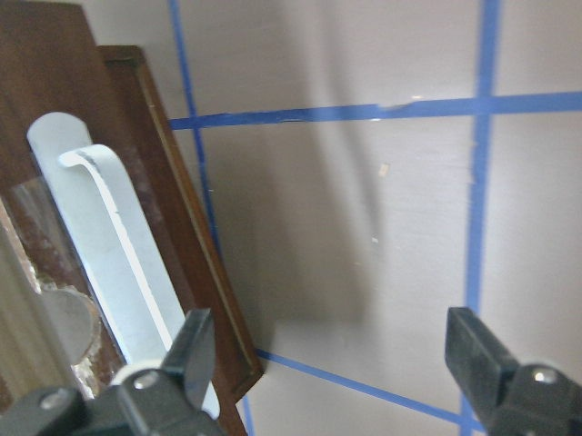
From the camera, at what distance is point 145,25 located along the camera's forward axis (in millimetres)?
362

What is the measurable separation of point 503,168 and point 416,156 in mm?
51

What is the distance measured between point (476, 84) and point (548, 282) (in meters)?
0.124

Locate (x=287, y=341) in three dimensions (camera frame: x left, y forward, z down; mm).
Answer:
(10, 401, 119)

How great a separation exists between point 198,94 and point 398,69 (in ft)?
0.575

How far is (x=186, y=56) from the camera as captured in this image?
348 millimetres

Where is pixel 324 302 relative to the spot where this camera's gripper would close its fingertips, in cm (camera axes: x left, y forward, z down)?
(-1.0, 19.9, 3.4)

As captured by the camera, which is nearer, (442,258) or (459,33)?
(459,33)

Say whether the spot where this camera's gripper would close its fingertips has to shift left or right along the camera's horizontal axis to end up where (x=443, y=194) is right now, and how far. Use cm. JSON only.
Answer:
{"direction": "right", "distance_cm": 8.0}

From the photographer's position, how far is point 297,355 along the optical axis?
0.401 m

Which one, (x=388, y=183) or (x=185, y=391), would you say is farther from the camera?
(x=388, y=183)

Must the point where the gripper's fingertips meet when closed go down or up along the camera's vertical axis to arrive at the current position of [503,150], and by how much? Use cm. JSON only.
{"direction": "up", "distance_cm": 7.6}

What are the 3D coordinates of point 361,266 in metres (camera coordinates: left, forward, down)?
(-0.048, 0.324, 0.038)

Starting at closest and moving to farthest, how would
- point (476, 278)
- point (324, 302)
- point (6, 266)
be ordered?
point (6, 266)
point (476, 278)
point (324, 302)

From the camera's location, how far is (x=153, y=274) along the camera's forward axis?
0.675 ft

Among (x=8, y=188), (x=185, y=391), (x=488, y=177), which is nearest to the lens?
(x=185, y=391)

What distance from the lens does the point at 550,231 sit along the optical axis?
24.1 cm

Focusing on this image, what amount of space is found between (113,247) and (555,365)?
271mm

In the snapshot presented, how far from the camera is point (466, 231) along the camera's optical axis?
0.268 meters

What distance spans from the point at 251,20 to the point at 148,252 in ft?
0.614

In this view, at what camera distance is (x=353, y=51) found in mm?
268

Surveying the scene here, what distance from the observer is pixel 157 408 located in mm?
90

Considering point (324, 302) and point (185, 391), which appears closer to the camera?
point (185, 391)

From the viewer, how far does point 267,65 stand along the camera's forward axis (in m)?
0.307

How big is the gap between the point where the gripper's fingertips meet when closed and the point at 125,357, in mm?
126

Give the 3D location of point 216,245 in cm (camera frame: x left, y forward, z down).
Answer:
(7.8, 40.8, 2.8)

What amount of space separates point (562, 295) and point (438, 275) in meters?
0.072
